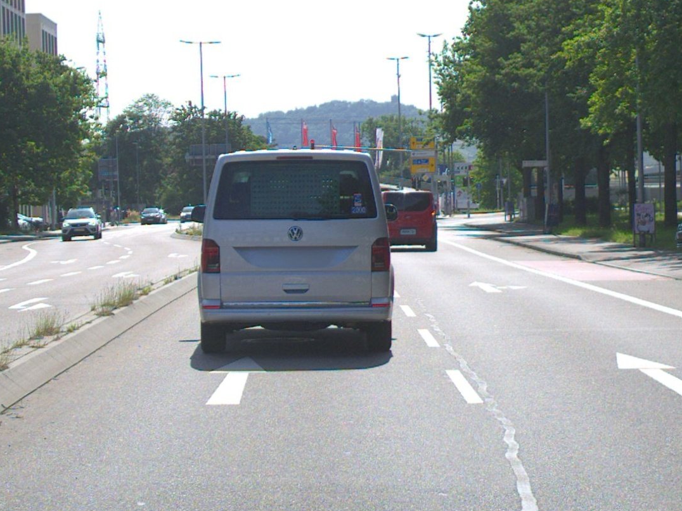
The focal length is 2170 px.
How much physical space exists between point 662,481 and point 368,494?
5.28ft

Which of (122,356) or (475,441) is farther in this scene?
(122,356)

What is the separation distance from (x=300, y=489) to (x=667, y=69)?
51.1 metres

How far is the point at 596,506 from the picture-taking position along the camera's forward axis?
10.4 meters

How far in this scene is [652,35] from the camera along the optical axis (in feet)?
200

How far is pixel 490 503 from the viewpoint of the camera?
35.0 ft

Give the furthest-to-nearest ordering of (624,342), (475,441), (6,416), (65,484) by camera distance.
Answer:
(624,342), (6,416), (475,441), (65,484)

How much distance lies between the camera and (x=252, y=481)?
11293mm

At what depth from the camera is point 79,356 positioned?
19121 millimetres

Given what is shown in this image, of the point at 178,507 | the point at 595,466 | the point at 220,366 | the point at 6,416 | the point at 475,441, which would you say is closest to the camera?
the point at 178,507

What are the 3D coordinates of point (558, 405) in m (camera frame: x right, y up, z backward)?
(1.55, -1.06, -15.45)

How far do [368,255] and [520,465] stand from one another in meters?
7.68

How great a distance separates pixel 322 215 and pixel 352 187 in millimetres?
377

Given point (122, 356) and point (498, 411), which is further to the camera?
point (122, 356)

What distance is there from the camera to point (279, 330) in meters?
19.7

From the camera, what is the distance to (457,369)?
730 inches

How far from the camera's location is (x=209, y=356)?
66.6 feet

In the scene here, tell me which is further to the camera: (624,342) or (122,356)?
(624,342)

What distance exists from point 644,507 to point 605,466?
5.14 ft

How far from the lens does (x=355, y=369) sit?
18.6 m

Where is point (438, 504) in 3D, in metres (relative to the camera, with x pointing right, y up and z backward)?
(0.47, -1.20, -10.54)

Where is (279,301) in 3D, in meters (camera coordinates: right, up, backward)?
(-0.56, -0.41, -19.58)

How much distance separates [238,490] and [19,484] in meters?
1.15
